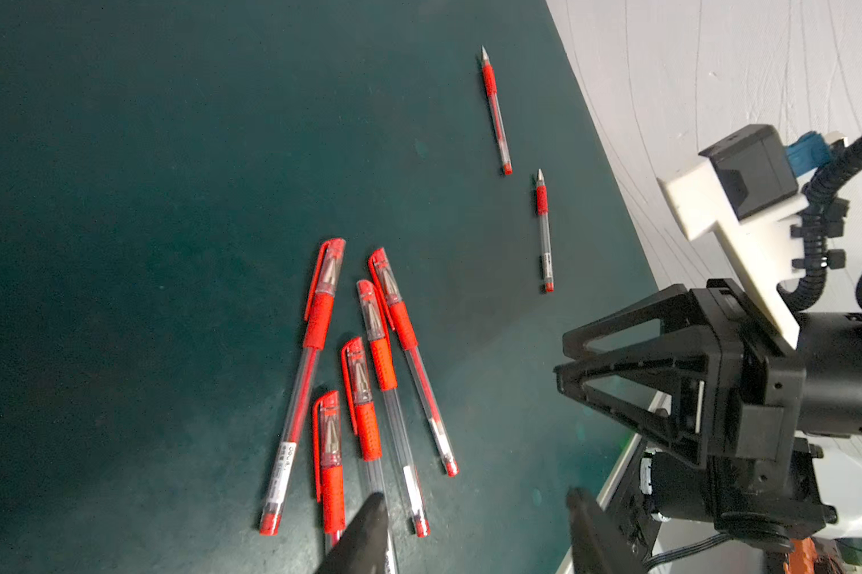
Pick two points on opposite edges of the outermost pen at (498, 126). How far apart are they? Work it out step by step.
Physical size ~ 13.6 cm
Edges: (483, 48), (507, 174)
Size in pixels = sqrt((507 - 483)**2 + (174 - 48)**2) = 128 px
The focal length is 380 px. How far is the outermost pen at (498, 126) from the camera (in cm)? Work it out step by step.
Distance = focal length * physical size / size in pixels = 380 * 13.6 / 128 = 40.4 cm
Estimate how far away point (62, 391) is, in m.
0.143
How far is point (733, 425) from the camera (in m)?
0.176
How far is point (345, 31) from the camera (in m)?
0.283
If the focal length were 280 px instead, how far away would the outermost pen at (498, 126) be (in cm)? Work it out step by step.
Distance = focal length * physical size / size in pixels = 280 * 13.6 / 128 = 29.8 cm
